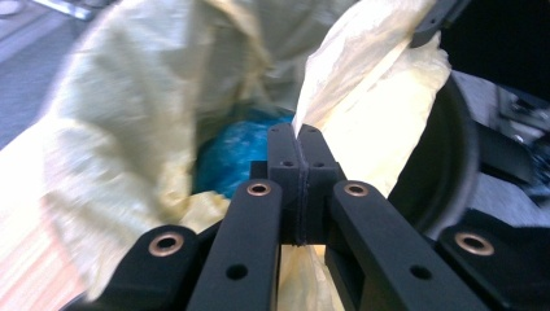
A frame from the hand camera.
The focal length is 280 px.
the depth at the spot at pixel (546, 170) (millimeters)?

The camera sees the spot at pixel (546, 170) at a depth of 1210 mm.

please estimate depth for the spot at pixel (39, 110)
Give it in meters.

The distance from the camera to the spot at pixel (39, 110) is 1.207 m.

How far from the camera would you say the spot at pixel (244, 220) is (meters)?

The estimated depth of the spot at pixel (244, 220) from the camera is 0.066 m.

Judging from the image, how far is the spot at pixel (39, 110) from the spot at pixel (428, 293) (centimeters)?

The spot at pixel (428, 293) lies at a distance from the spot at pixel (39, 110) of about 157.6 cm.

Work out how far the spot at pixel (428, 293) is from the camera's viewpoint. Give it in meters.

The estimated depth of the spot at pixel (428, 293) from the camera is 0.047 m.

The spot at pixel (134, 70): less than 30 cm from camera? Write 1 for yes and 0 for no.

1

